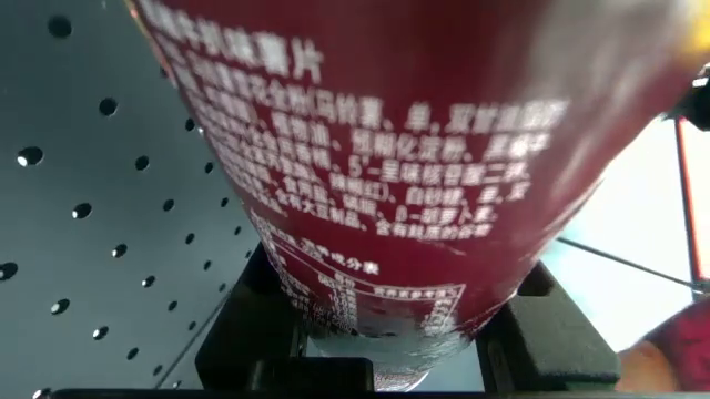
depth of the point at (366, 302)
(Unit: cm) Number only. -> 6.0
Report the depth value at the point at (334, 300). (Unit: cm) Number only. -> 6.3
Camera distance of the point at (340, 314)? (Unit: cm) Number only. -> 6.7
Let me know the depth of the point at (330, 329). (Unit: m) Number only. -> 0.074
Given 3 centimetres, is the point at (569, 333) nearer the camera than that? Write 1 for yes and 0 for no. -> 0
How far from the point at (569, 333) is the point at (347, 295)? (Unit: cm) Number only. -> 4.8
